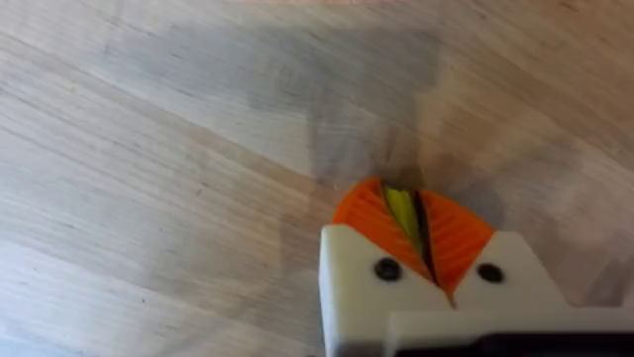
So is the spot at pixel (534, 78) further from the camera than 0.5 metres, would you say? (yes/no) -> No
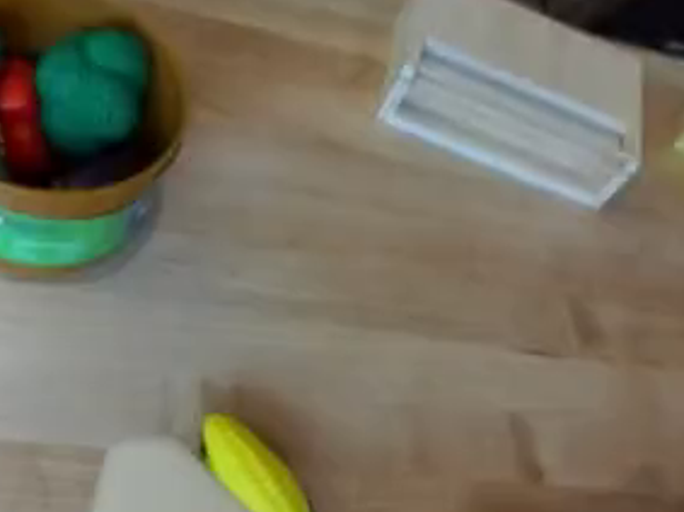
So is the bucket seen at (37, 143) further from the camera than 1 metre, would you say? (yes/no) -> No
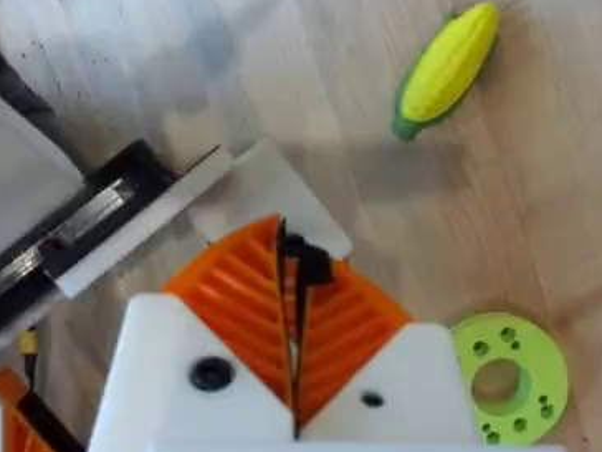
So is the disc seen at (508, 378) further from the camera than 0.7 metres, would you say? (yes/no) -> No
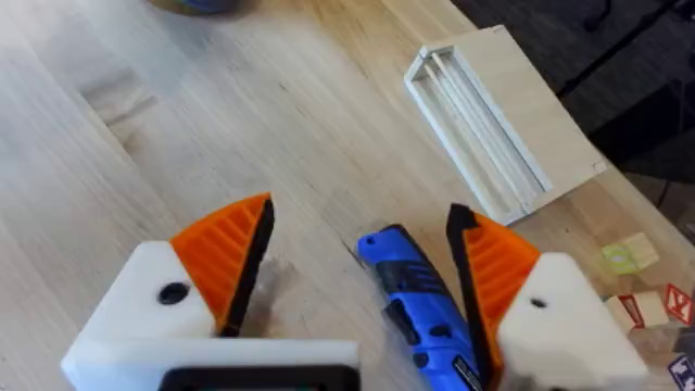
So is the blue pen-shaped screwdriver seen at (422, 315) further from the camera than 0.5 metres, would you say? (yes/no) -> No
